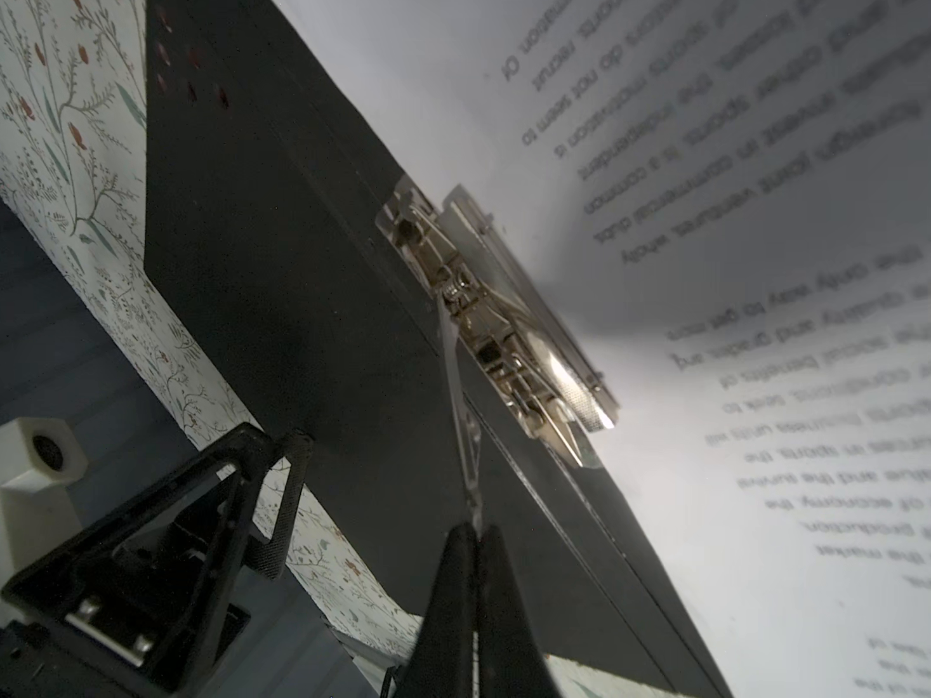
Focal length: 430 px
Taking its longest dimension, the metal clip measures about 87 mm.
